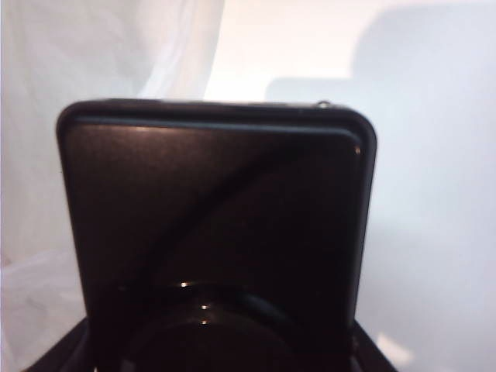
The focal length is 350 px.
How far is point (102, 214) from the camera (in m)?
0.080
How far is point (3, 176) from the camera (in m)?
0.252
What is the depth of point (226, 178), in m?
0.074
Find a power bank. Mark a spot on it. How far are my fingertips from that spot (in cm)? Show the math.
Where the fingertips would meet: pixel (219, 322), depth ~ 9.6 cm
Power bank: pixel (217, 217), depth ~ 7.7 cm
Forward = object depth - fingertip depth = 7.7 - 9.6 = -1.9 cm
Right of the fingertips ~ 0.1 cm
Down from the fingertips ~ -3.0 cm
Total distance = sqrt(forward**2 + right**2 + down**2) = sqrt((-1.9)**2 + 0.1**2 + (-3.0)**2) = 3.6 cm
